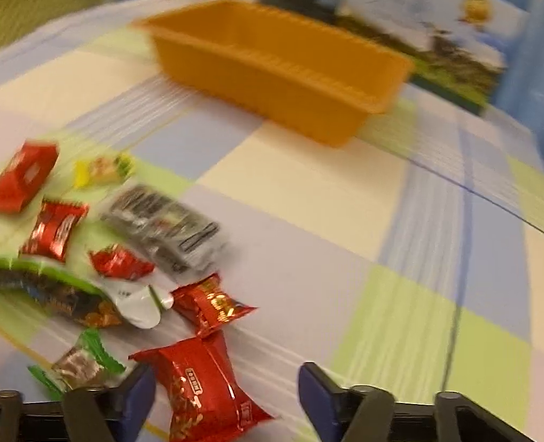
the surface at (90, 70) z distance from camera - 0.422 m
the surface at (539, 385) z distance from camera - 0.231 m
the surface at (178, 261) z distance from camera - 0.229 m
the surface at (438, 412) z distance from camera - 0.077 m
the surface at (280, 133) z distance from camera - 0.385 m
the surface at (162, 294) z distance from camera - 0.217 m
